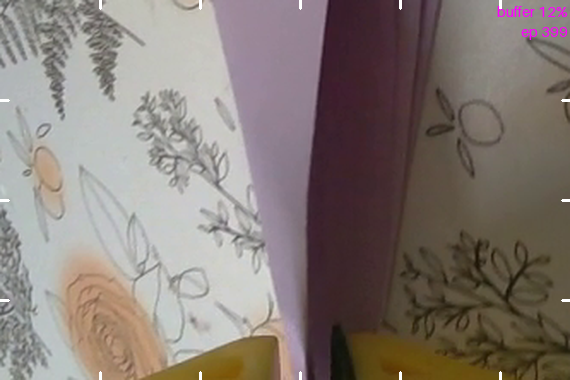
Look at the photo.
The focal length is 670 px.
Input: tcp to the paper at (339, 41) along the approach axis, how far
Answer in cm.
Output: 1.4
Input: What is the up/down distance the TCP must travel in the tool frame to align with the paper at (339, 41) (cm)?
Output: up: 4.3
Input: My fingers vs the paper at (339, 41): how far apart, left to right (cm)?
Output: right: 0.4
